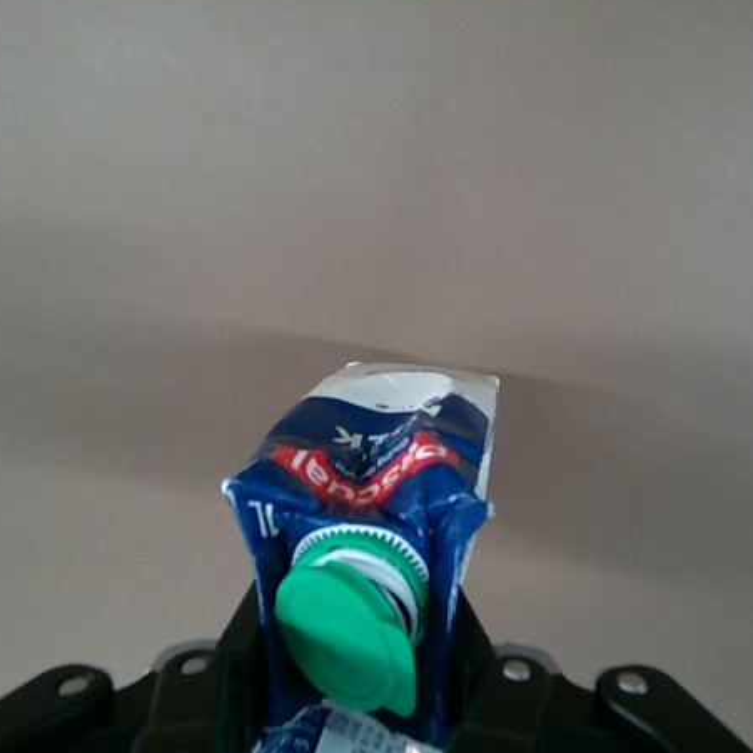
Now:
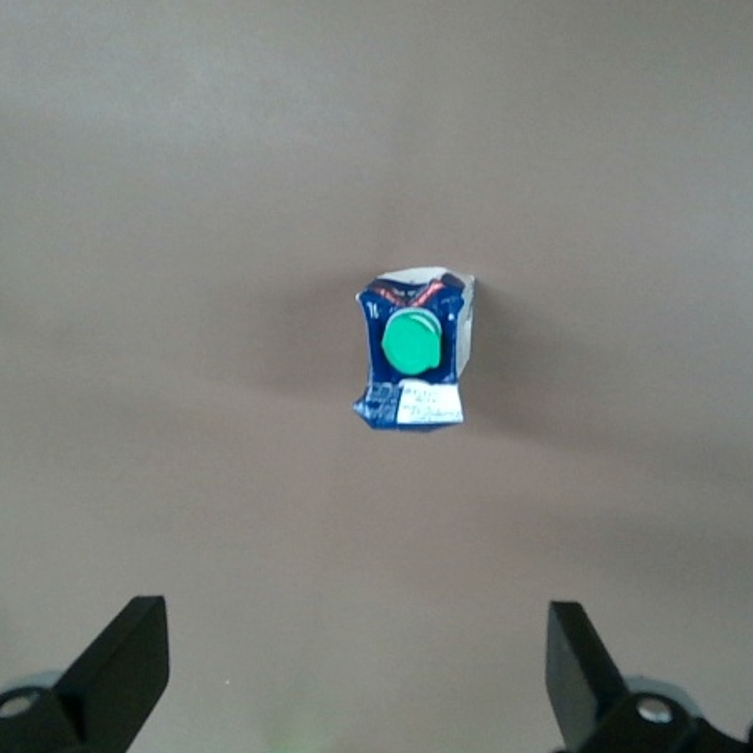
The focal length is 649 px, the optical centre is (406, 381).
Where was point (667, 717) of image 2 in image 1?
on the gripper
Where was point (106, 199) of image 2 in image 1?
out of view
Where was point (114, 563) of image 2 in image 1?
hidden
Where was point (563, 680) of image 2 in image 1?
on the gripper
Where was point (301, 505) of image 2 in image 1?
hidden
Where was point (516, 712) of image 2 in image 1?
out of view
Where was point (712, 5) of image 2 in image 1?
out of view
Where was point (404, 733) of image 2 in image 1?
out of view
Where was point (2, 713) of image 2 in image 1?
on the gripper
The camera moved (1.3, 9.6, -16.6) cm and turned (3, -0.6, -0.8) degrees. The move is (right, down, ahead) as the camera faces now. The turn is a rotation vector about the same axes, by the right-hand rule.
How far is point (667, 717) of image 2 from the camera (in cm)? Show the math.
Match in image 1: it moves with the camera, so can't triangulate
Depth: about 10.2 cm
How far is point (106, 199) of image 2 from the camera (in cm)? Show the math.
Match in image 1: out of view, so can't triangulate
Depth: about 54.5 cm
